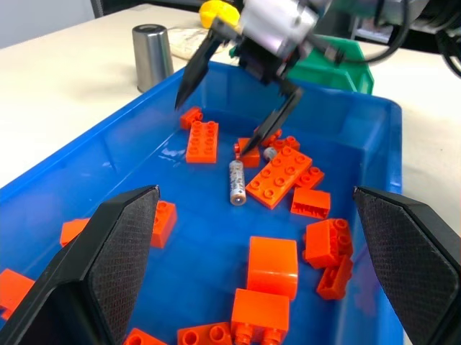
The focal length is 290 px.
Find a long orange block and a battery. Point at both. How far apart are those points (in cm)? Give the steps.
Long orange block: pixel (269, 186), depth ~ 24.9 cm
Battery: pixel (235, 165), depth ~ 26.8 cm
Difference across the image ~ 3.5 cm
Depth difference = 26.8 - 24.9 = 1.9 cm
Total distance = sqrt(difference across the image**2 + depth difference**2) = sqrt(3.5**2 + 1.9**2) = 4.0 cm
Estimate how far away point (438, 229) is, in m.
0.066
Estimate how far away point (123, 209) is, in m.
0.073
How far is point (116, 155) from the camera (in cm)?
24.7
